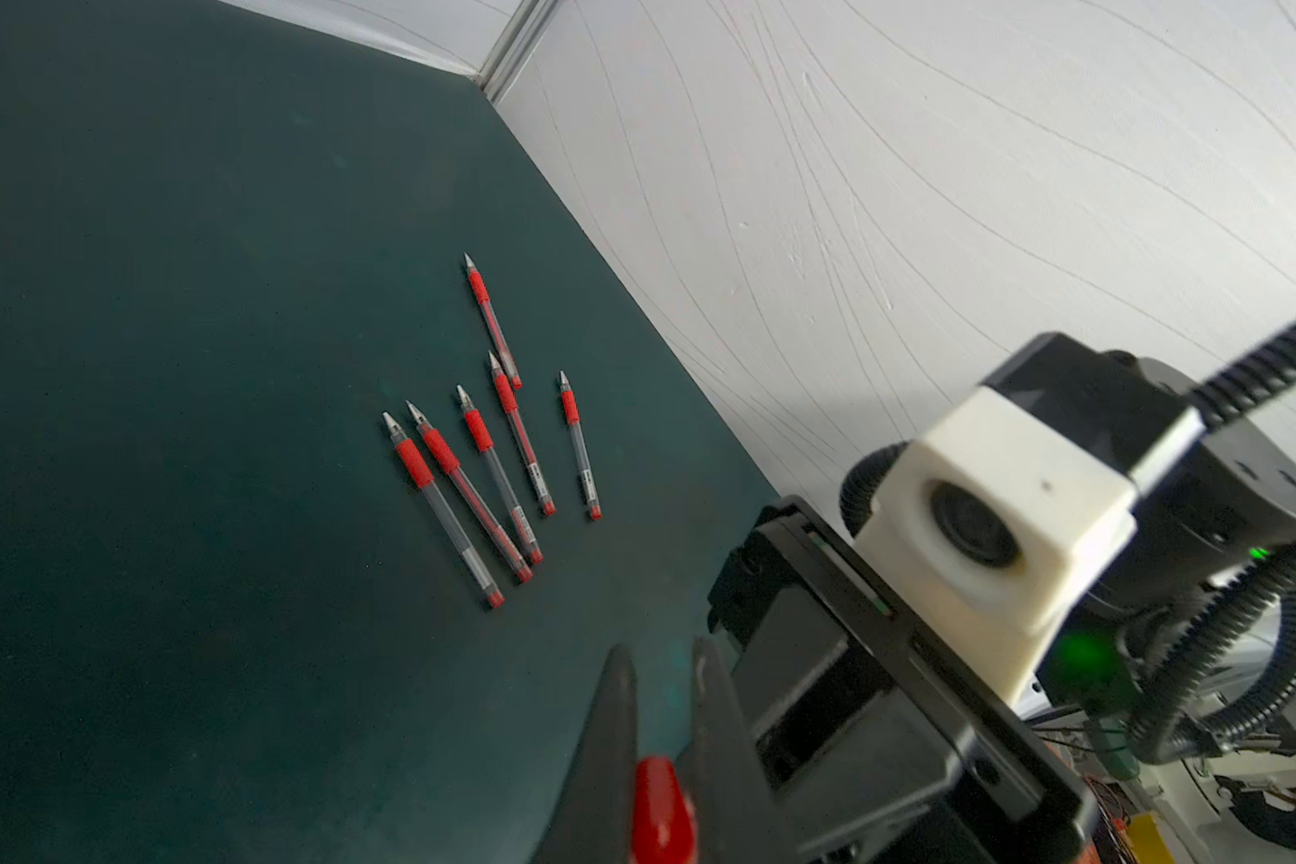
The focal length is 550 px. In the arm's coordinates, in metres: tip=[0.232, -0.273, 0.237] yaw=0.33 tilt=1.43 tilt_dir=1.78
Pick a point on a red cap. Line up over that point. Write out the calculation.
Red cap: at (659, 819)
Going straight down, the gripper lands: below the image
Error right in the image: about -0.002 m
Error up in the image: about -0.019 m (as if seen from straight overhead; perspective puts the point's pixel above the landing spot)
Image right, in the arm's axes = (cos(yaw), sin(yaw)) = (cos(0.33), sin(0.33)) = (0.946, 0.324)
Image up, in the arm's axes = (-sin(yaw), cos(yaw)) = (-0.324, 0.946)
Move = error right * image right + error up * image up = -0.002 * (0.946, 0.324) + (-0.019) * (-0.324, 0.946) = (0.004, -0.019) m
Target = tip + move = (0.232, -0.273) + (0.004, -0.019) = (0.236, -0.292) m
Length of the move = sqrt(0.004^2 + (-0.019)^2) = 0.019 m
Lined up before moving (within 0.02 m)? 0.019 < 0.02, so yes
